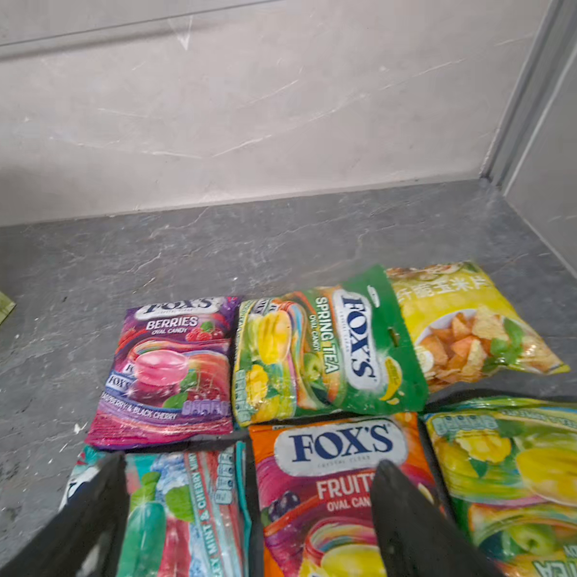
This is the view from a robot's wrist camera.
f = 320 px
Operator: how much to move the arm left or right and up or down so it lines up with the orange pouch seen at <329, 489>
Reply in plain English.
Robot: Needs 5.7 centimeters to the right and 13.0 centimeters down to point at the orange pouch seen at <329, 489>.
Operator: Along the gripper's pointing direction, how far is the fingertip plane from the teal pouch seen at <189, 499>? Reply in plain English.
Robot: About 7.9 centimeters, forward only.
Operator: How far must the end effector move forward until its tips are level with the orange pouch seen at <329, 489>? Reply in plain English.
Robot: 7.9 centimeters or so.
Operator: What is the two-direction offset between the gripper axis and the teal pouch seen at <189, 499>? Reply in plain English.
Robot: To center the teal pouch seen at <189, 499> on the tool axis, the gripper moves 4.0 centimeters to the left and 13.8 centimeters down.
